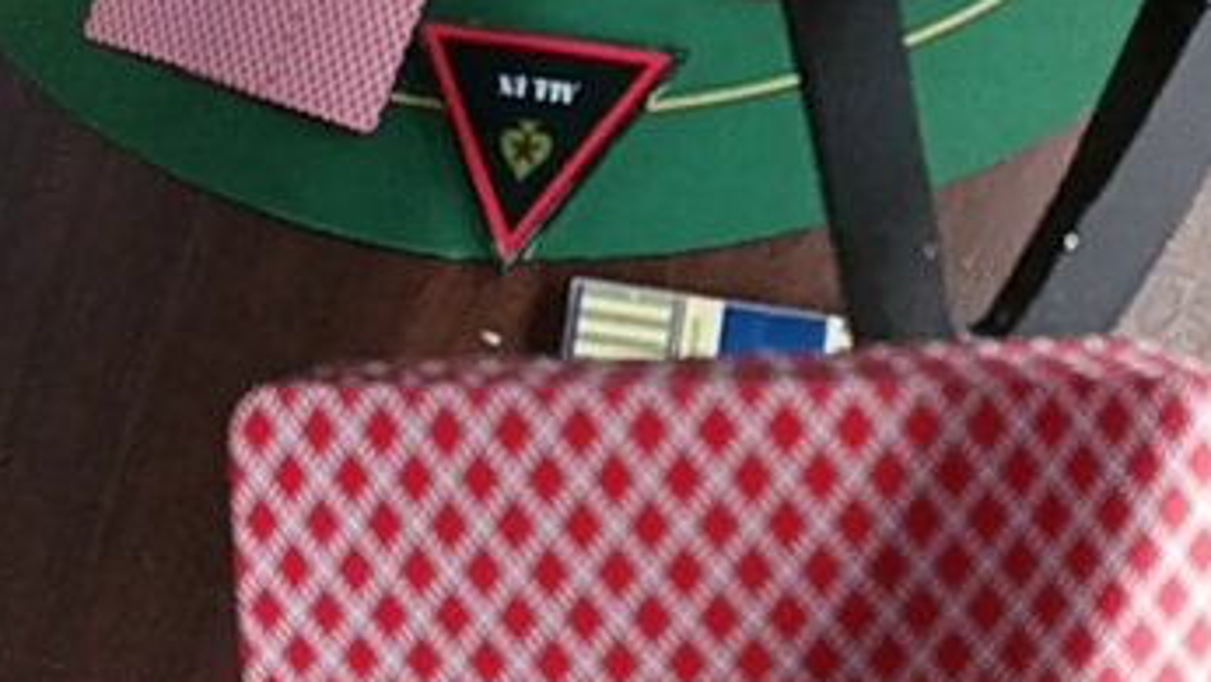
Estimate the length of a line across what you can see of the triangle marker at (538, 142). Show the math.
Real size ~ 5.0 cm
Opposite edges: (526, 245), (552, 37)
Size in pixels = sqrt((552 - 526)**2 + (245 - 37)**2) = 210 px
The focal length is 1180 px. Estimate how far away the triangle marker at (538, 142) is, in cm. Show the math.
Distance = focal length * real size / size in pixels = 1180 * 5.0 / 210 = 28.1 cm
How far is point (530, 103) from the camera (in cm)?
27.1
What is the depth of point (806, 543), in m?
0.065
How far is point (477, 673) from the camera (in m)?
0.065
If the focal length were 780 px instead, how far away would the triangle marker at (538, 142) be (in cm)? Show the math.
Distance = focal length * real size / size in pixels = 780 * 5.0 / 210 = 18.6 cm
